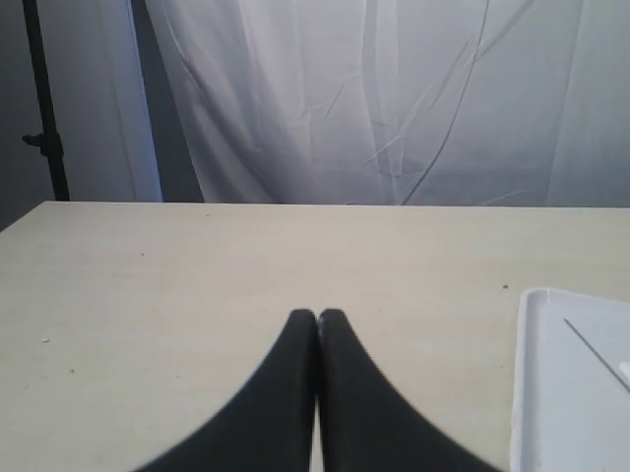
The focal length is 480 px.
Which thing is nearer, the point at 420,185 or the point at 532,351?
the point at 532,351

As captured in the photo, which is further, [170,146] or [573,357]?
[170,146]

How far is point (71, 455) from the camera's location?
33.2cm

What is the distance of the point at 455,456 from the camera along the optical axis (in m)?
0.062

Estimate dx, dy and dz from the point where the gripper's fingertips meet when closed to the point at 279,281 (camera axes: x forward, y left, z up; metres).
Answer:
(0.405, 0.039, -0.042)

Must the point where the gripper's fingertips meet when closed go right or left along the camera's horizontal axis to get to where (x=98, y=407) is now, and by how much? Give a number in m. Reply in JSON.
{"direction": "left", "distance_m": 0.164}

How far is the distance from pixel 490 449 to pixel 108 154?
832 mm

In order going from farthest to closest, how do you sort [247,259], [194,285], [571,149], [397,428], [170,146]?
[170,146] → [571,149] → [247,259] → [194,285] → [397,428]

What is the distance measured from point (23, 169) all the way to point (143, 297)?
559mm

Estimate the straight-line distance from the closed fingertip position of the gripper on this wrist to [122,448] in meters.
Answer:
0.285

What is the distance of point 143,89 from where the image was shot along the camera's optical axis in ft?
2.911

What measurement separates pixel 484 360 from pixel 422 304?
88mm

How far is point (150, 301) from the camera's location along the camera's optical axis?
49.5 centimetres

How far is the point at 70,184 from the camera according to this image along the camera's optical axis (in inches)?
36.19

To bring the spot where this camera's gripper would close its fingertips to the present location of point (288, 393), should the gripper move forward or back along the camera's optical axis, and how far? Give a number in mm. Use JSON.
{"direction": "back", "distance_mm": 41}

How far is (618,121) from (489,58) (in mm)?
221

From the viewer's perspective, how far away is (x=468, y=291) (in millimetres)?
503

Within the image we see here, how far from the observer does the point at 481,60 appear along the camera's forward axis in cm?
72.4

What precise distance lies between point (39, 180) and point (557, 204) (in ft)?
2.994

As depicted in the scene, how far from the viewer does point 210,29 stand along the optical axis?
2.607 ft

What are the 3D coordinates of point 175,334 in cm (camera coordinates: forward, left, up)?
(44.7, 12.6, -11.1)

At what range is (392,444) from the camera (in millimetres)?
64

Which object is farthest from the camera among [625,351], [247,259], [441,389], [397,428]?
[247,259]

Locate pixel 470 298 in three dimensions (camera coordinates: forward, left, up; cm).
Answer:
(49.2, -15.8, -8.5)

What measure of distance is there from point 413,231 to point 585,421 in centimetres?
31.3

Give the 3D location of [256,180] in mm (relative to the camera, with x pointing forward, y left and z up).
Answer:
(907, 107, 63)

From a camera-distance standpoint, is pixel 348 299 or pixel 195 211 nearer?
pixel 348 299
